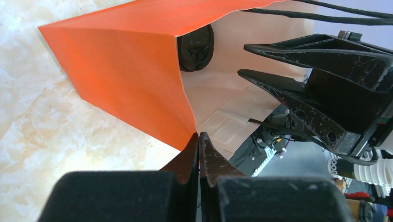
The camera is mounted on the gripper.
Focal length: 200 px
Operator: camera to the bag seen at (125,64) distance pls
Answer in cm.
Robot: 15.2 centimeters
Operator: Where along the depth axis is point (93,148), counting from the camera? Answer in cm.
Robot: 32.6 centimeters
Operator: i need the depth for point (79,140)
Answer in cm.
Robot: 31.5 centimeters
